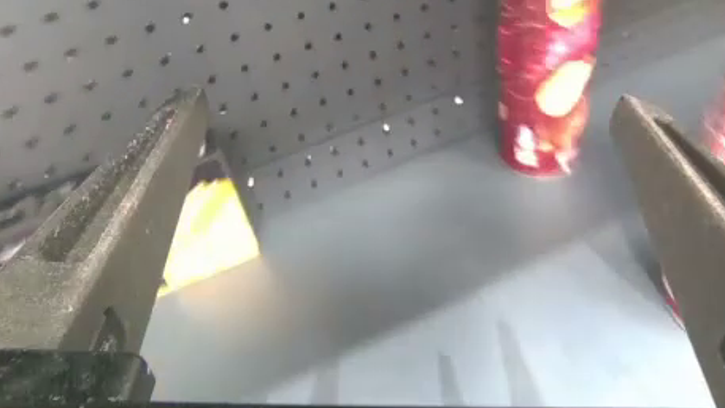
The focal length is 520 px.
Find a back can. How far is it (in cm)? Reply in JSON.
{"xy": [549, 37], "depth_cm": 36.8}
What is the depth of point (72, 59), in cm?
32.6
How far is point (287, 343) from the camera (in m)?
0.35
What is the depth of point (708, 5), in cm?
55.8
